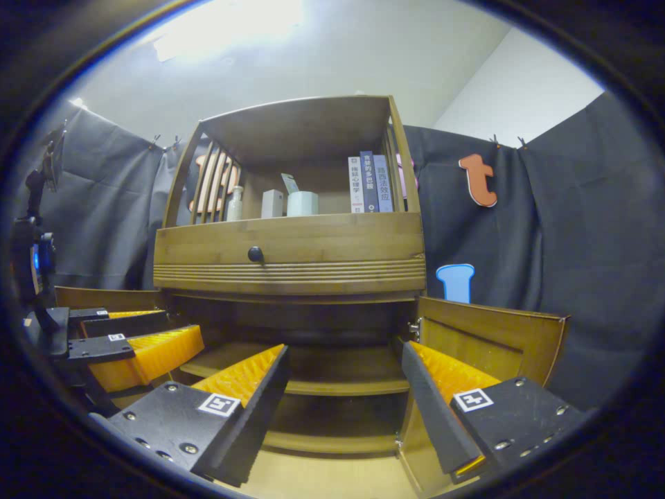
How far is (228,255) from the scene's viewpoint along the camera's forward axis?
0.363m

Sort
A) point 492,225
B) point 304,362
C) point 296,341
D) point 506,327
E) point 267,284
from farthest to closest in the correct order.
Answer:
point 492,225 > point 296,341 > point 304,362 > point 267,284 > point 506,327

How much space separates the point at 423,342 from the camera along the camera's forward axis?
29.4 cm

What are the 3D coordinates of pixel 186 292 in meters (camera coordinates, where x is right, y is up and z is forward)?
(-0.295, -0.094, 0.369)

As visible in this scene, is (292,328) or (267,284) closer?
(267,284)

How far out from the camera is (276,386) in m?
0.102

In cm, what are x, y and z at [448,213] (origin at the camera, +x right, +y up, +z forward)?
(46.9, 16.8, 80.3)

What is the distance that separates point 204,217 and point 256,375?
0.610 metres

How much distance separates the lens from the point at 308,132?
0.645 meters

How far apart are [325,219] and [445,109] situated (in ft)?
10.166

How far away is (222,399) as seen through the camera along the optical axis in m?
0.061

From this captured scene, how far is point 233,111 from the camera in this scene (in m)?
0.513

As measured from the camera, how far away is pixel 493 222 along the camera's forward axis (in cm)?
76.3

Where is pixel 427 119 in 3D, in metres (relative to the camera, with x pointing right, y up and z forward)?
(1.281, 2.055, 2.363)

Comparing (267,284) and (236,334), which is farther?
(236,334)

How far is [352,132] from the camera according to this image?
25.68 inches

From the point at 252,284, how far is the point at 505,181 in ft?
3.684

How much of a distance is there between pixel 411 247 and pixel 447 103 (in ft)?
10.009

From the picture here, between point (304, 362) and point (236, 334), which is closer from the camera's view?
point (304, 362)

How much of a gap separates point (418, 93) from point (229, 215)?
2.742 metres

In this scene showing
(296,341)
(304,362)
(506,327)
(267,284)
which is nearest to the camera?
(506,327)

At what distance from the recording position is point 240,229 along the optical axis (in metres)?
0.373

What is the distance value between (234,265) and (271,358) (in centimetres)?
27.6
